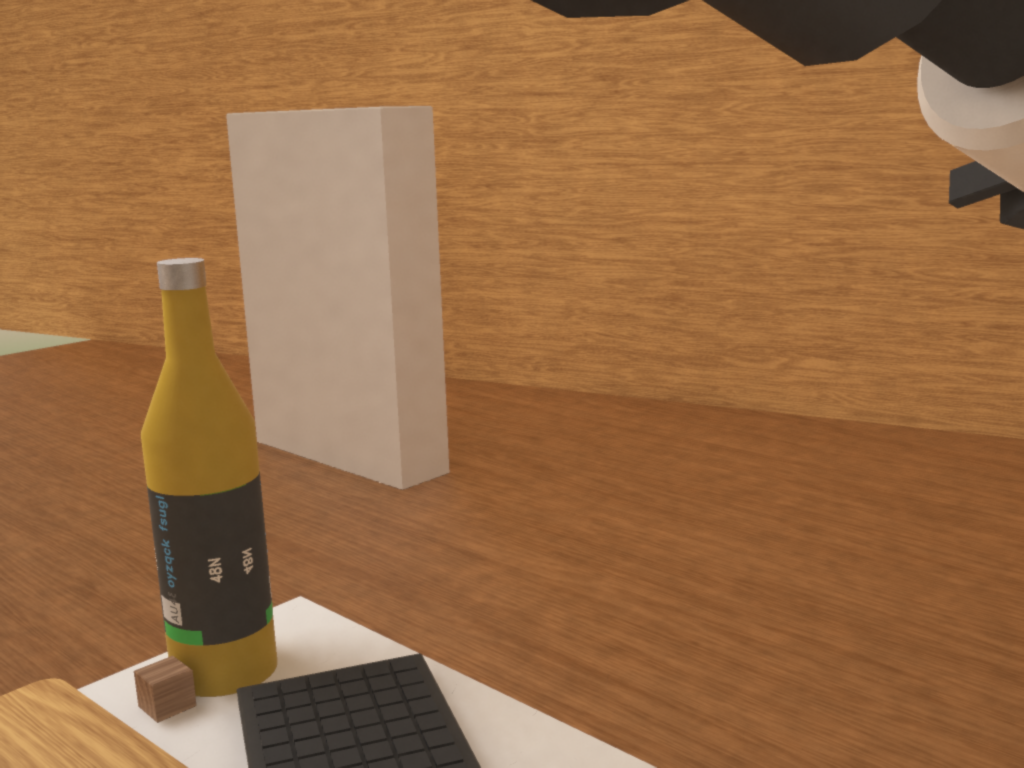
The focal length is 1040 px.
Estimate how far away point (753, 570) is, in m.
2.340
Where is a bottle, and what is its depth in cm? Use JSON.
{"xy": [206, 501], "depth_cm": 69.1}
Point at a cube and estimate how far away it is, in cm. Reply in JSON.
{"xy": [165, 688], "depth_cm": 69.4}
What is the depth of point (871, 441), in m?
3.218
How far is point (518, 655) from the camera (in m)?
2.001
